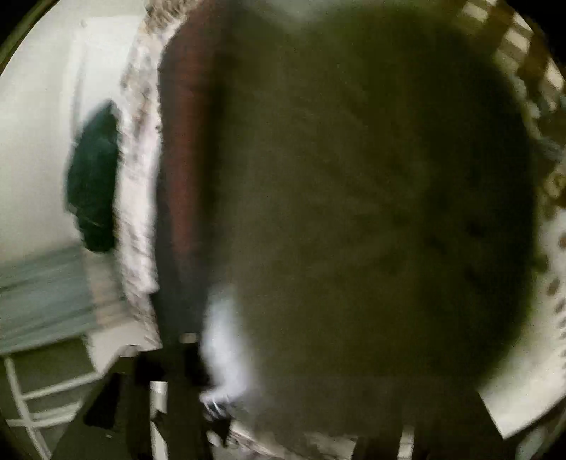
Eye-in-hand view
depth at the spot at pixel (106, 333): 113 cm.
